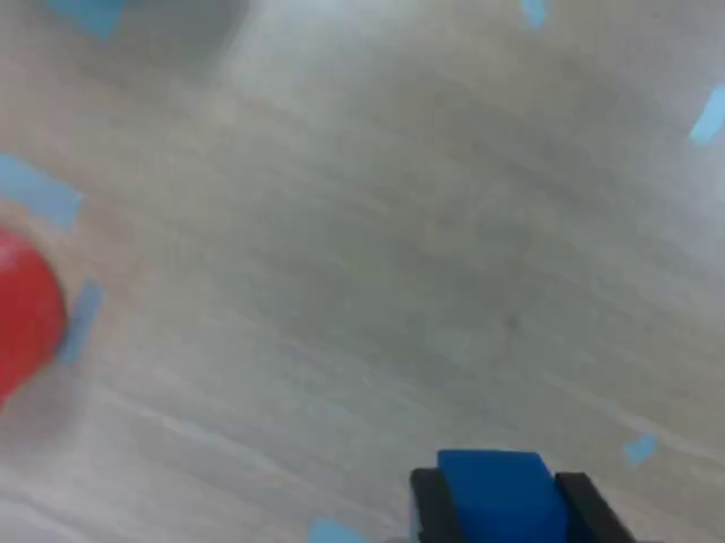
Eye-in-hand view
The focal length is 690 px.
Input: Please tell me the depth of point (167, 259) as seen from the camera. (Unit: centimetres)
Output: Around 32.1 centimetres.
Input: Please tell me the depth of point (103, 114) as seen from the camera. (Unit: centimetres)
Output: Around 30.5 centimetres.
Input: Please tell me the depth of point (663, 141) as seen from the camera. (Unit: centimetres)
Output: Around 29.9 centimetres.
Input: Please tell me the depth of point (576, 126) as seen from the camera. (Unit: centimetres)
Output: Around 29.9 centimetres.
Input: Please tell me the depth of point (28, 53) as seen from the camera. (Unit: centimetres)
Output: Around 30.0 centimetres.
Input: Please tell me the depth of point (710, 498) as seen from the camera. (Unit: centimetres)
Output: Around 34.0 centimetres.
